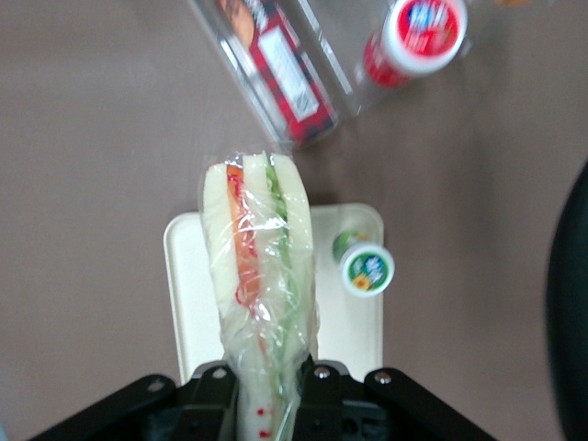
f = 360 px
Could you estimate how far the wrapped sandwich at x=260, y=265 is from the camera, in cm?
15.1 cm

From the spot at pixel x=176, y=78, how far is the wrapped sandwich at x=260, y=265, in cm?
33.2 cm

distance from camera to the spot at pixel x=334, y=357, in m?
0.482 m

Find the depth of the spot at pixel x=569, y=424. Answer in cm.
18.9 cm

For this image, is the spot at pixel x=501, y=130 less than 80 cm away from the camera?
yes

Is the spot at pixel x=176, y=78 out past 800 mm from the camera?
no

